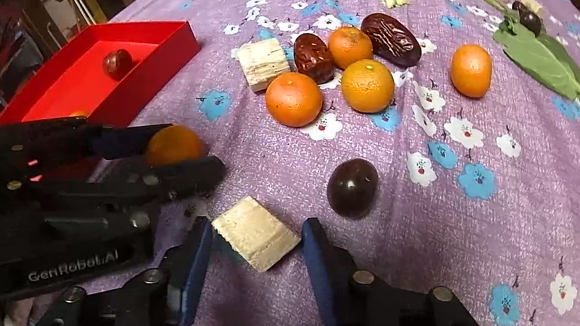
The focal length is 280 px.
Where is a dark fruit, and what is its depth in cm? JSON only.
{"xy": [351, 190], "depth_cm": 11.3}
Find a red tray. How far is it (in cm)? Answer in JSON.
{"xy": [71, 83], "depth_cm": 30.1}
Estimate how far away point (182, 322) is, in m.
0.064
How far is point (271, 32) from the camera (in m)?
0.238
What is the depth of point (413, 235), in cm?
11.0
